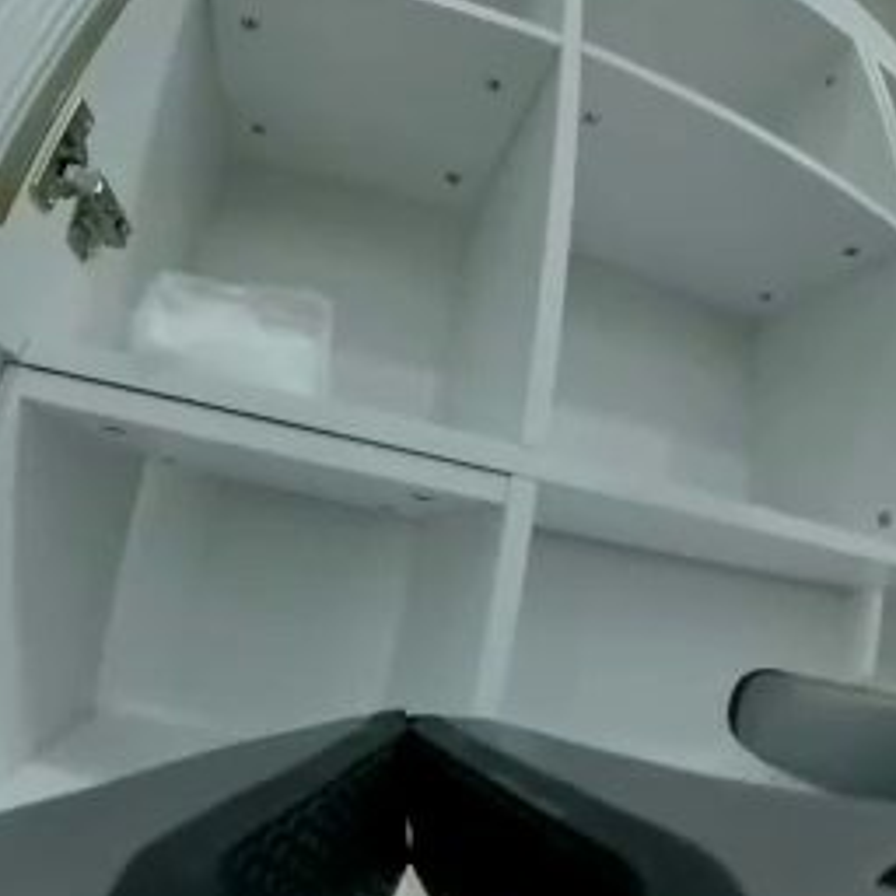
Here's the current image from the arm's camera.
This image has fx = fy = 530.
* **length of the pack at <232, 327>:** 106 mm
